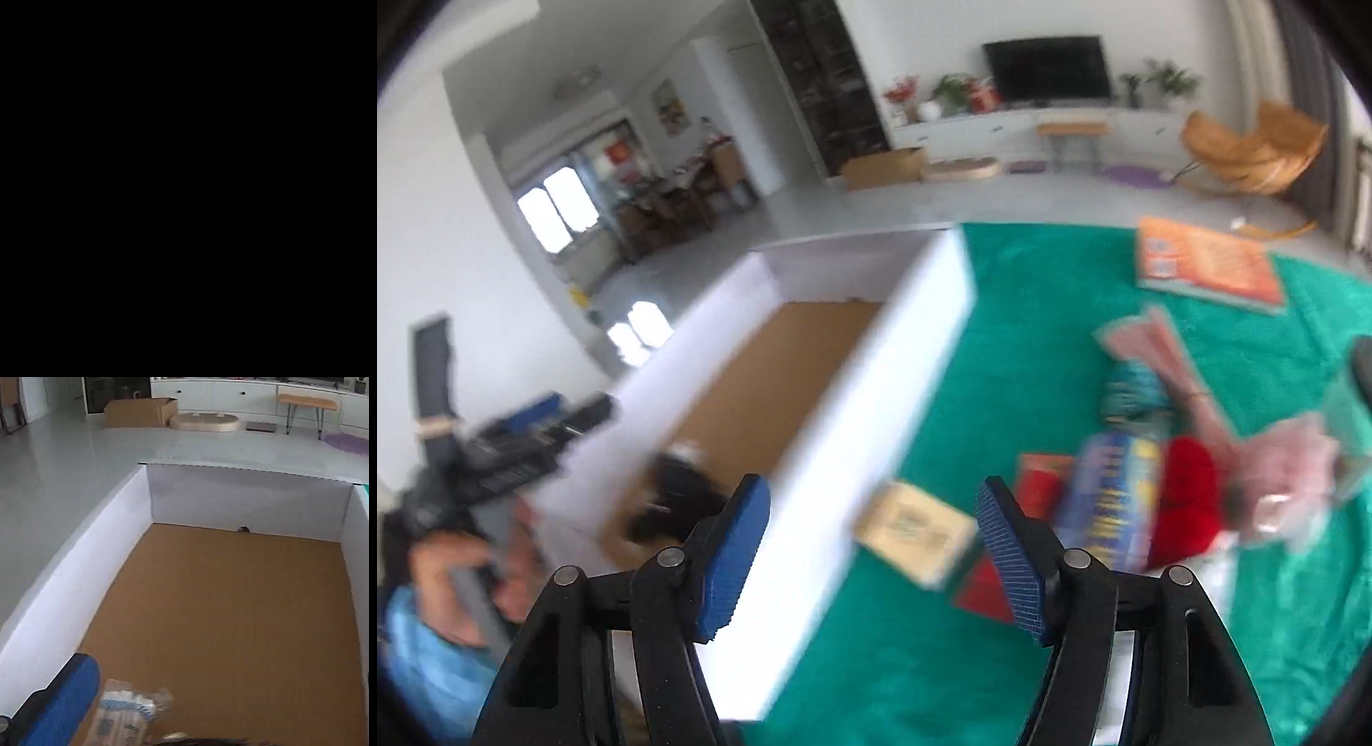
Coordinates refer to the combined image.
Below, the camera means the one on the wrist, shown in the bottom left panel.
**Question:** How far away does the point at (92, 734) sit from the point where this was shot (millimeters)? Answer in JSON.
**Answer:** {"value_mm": 210}

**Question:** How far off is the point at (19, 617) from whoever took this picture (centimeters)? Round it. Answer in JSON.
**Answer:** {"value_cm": 21}

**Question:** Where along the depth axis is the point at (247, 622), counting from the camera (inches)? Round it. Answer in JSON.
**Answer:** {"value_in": 12}

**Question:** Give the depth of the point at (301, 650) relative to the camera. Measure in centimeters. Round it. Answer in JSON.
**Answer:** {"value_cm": 28}

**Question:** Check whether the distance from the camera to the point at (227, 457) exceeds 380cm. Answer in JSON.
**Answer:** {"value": false}

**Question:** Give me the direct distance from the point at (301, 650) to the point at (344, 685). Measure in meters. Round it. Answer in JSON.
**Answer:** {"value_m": 0.05}

